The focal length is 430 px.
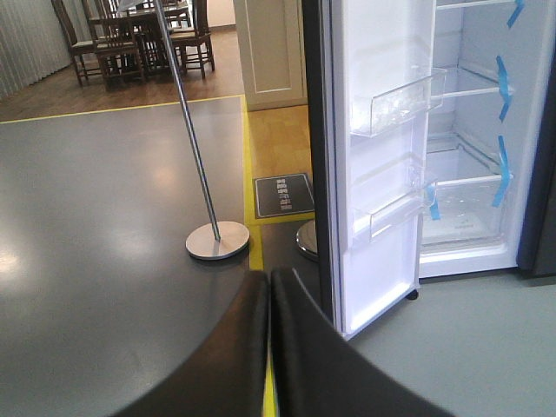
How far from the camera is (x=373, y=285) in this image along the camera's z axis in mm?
1210

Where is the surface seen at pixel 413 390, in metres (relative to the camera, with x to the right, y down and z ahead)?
(0.366, 0.499, 1.083)

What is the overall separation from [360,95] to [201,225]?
3.995ft

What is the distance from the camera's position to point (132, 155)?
2936 mm

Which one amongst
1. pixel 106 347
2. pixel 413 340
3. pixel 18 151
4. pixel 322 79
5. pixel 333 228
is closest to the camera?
pixel 322 79

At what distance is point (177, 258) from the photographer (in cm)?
174.3

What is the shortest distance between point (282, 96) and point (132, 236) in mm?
2146

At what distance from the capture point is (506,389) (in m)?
1.058

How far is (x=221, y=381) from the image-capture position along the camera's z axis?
6.7 centimetres

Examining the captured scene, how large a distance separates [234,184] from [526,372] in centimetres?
156.4

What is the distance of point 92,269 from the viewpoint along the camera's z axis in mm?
1756

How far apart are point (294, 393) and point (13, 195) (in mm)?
2915

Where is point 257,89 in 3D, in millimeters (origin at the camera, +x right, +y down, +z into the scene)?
(-84, -861, 3623)

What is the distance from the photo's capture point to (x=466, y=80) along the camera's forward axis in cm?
150.4

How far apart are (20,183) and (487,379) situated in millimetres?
2708

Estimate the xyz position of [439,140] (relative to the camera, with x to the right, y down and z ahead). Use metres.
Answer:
(0.665, -0.197, 1.670)

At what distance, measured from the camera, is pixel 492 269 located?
144.7 cm

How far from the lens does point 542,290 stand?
134.1cm

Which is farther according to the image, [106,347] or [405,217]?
[106,347]

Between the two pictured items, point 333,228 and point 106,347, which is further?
point 106,347

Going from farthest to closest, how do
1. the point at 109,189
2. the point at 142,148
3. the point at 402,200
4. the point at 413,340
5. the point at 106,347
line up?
the point at 142,148 → the point at 109,189 → the point at 106,347 → the point at 413,340 → the point at 402,200

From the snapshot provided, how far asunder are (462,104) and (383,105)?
0.794 meters

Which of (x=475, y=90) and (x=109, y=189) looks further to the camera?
(x=109, y=189)
